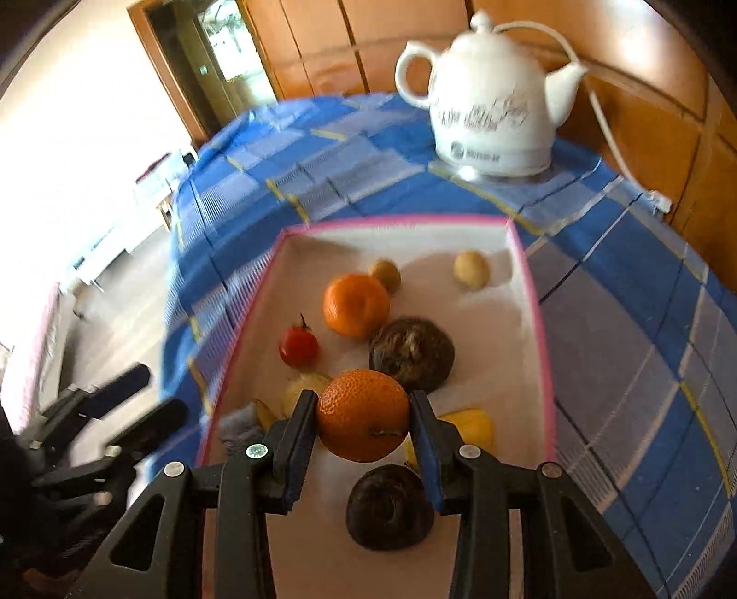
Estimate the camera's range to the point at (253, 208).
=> 32.2 centimeters
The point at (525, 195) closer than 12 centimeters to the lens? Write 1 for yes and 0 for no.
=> 0
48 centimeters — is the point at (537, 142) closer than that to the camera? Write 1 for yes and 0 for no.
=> 1
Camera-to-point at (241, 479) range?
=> 6.2 centimeters
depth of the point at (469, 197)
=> 24.8 centimeters
